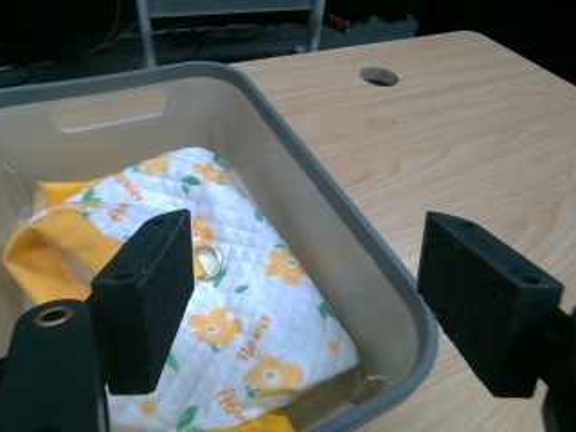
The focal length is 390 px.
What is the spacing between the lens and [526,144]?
0.424 m

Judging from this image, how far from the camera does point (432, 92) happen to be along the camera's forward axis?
47.8 cm

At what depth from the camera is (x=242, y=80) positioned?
28.5 cm

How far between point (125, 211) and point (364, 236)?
0.463 feet

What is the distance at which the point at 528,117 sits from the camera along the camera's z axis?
463 mm

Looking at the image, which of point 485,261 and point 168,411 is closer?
point 485,261

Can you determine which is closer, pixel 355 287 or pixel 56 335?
pixel 56 335

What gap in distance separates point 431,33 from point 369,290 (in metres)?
1.354

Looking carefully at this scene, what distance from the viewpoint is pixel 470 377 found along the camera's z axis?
245 millimetres

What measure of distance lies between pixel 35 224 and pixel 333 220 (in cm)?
16.7

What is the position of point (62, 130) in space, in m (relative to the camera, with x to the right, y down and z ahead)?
(-0.164, -0.062, 0.272)

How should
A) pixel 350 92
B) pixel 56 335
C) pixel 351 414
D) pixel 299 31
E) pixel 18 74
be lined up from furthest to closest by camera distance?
pixel 299 31 > pixel 18 74 > pixel 350 92 > pixel 351 414 > pixel 56 335

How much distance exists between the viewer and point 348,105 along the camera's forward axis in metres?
0.440

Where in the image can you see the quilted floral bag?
(249, 297)

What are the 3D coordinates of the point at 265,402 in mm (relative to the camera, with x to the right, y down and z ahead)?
(-11, 90, 188)

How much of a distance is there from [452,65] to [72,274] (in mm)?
525

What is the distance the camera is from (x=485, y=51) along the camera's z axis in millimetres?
579

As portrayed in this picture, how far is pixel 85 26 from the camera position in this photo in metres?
1.585
